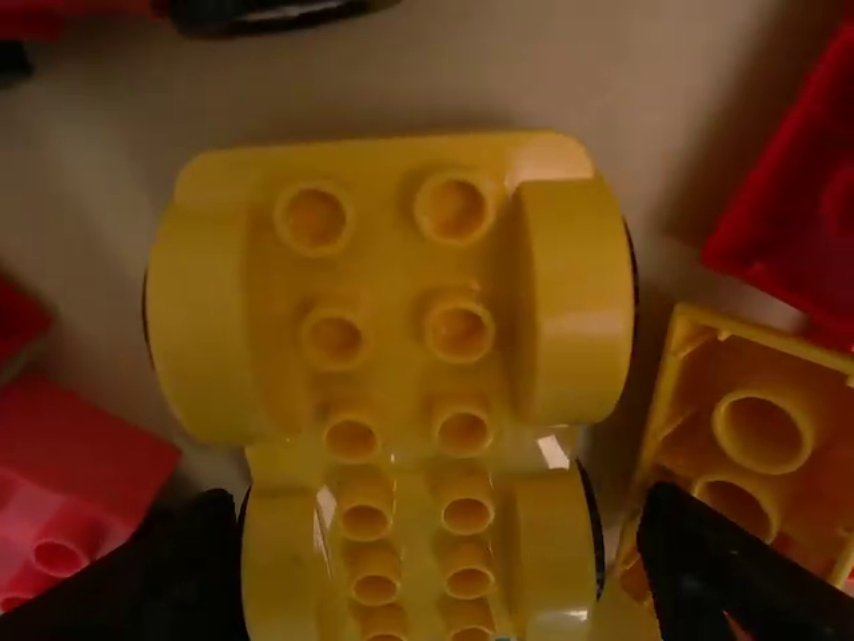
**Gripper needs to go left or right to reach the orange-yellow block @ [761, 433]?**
right

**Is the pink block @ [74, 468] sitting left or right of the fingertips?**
left

